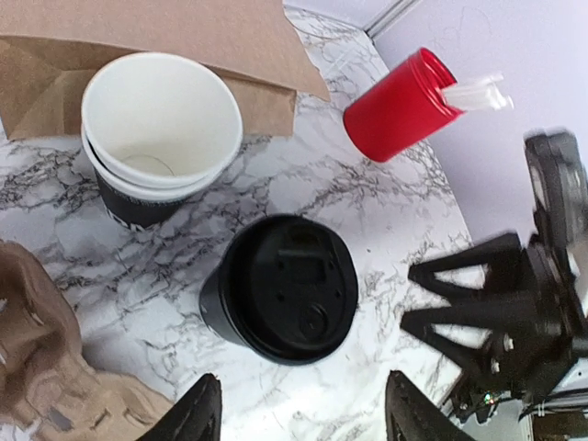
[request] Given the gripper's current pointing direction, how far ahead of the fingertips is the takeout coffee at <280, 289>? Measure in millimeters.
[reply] Close to 67 mm.
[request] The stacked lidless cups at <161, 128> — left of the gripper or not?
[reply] Yes.
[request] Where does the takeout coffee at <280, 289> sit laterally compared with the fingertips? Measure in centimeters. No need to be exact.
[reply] 1 cm to the left to line up with the takeout coffee at <280, 289>.
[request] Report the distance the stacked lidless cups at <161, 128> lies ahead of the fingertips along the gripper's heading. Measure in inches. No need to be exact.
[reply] 6 in from the fingertips.
